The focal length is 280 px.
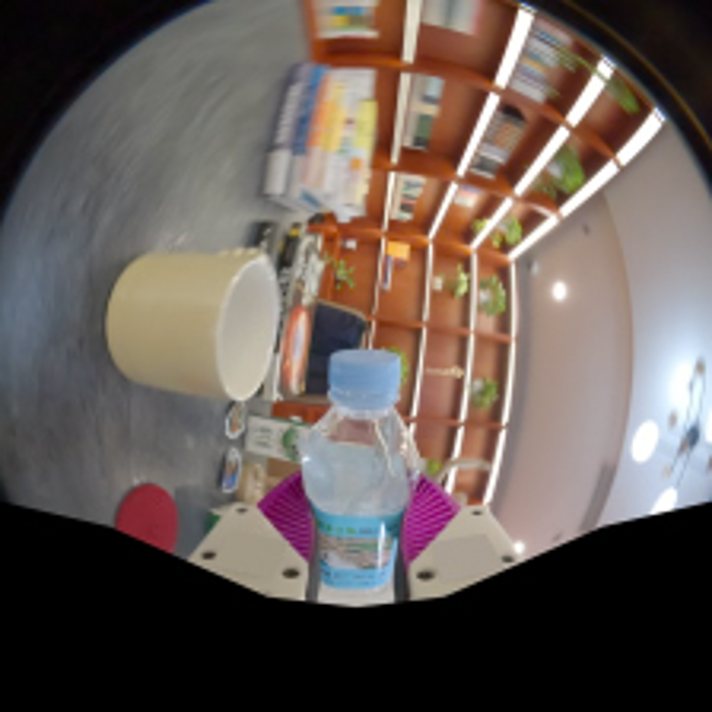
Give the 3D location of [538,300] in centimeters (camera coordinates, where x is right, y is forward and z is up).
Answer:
(166.4, 212.2, 49.8)

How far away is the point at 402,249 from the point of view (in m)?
2.37

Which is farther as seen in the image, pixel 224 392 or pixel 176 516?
pixel 176 516

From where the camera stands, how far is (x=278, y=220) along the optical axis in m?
0.35

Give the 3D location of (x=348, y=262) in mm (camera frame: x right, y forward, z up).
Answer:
(-90, 2485, 857)

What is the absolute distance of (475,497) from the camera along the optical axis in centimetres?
231.3

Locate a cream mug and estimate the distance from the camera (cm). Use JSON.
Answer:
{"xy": [192, 319], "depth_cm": 10.6}

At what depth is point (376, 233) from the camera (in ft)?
7.66

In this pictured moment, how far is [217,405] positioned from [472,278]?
251.2cm

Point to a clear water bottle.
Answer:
(360, 478)

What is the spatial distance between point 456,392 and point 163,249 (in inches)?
97.83

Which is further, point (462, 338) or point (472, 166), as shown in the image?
point (462, 338)

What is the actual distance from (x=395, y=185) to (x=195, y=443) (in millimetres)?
2107

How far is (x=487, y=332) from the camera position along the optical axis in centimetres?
226.3

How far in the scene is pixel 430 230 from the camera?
228.2cm

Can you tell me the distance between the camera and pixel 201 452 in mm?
237

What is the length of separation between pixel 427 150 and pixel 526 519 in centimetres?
294.2

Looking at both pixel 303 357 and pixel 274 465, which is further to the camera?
pixel 274 465

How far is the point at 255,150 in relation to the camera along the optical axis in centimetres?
22.5
